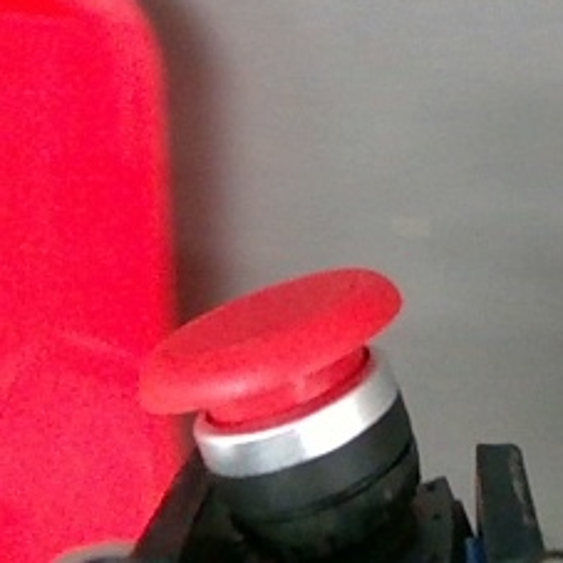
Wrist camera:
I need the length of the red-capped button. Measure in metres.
0.038 metres.
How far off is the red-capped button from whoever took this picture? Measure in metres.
0.125 metres.
